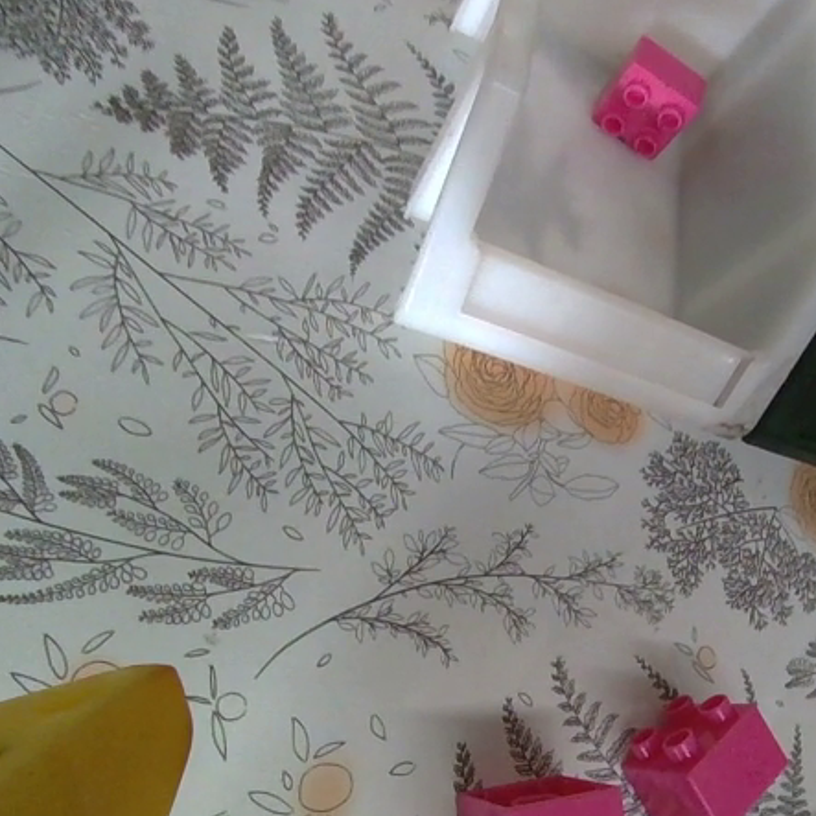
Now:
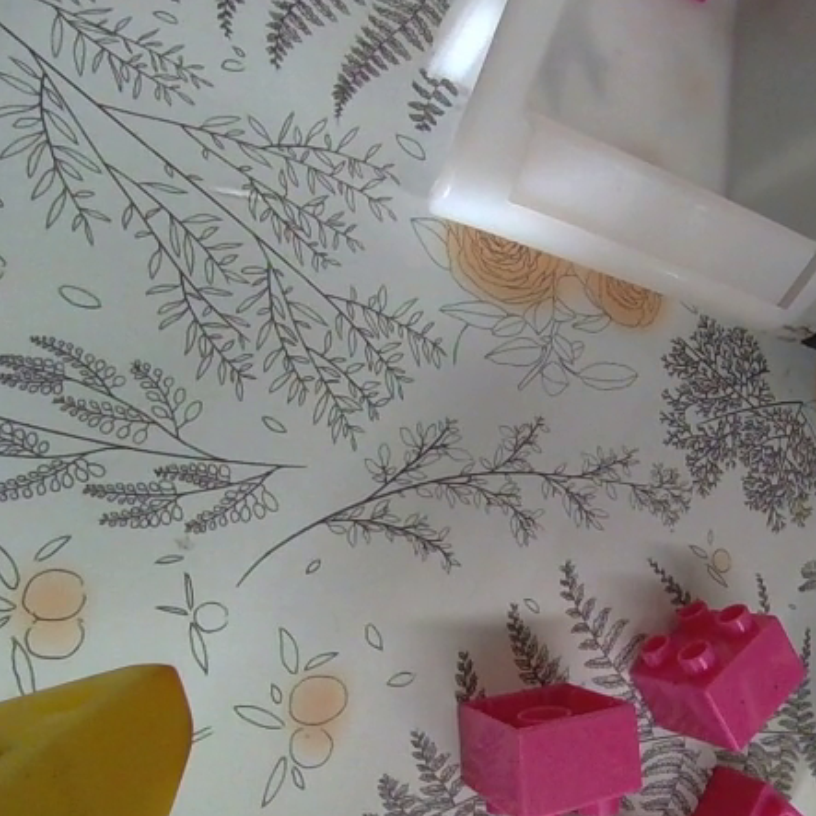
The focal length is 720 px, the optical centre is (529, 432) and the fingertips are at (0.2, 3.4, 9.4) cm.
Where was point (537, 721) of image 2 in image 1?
[528, 803]
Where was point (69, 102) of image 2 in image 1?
[136, 272]
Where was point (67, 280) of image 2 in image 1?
[125, 413]
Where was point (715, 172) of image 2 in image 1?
[666, 298]
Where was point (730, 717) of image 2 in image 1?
[714, 803]
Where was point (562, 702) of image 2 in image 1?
[555, 790]
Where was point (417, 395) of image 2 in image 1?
[418, 506]
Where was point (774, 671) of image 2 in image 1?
[754, 756]
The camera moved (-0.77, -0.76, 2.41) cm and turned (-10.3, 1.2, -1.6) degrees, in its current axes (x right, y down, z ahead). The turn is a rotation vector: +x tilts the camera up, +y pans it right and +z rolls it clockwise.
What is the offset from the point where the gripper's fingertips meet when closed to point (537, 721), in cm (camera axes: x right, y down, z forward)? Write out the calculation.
Match in image 1: (528, 803)
Lens distortion: small
Corrected for the turn = (528, 803) rotated by (10.3, -1.2, 1.6) degrees = (506, 651)
Shift in y = 651 - 721 = -70 px
Pixels from centre = 651 - 432 = 219 px
Depth = (focal length * move down - pixels from centre * move ahead) / shift = (720 * (-0.76) - 219 * 2.41) / (-70) = (-547.2 - 527.79) / (-70) = -1074.99 / (-70) = 15.4 cm
Right of the camera = (x - centre x) * depth / focal length = (537 - 529) * 15.4 / 720 = 0.2 cm
Down from the camera = (y - centre y) * depth / focal length = (721 - 432) * 15.4 / 720 = 6.2 cm
From the fingertips = (right, down, depth) - fingertips = (0.2, 6.2, 15.4) - (0.2, 3.4, 9.4) = (0.0, 2.8, 6.0) cm
Would closing now pinch that exact spot? no
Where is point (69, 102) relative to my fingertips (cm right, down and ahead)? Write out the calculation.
Match in image 1: (136, 272)
Lens distortion: too large to triangulate
Estimated depth ~ 15.5 cm
Right of the camera ~ -10.1 cm
Down from the camera ~ -7.2 cm
From the fingertips = (right, down, depth) - fingertips = (-10.1, -7.2, 15.5) - (0.2, 3.4, 9.4) = (-10.3, -10.6, 6.1) cm
Would closing now pinch that exact spot? no
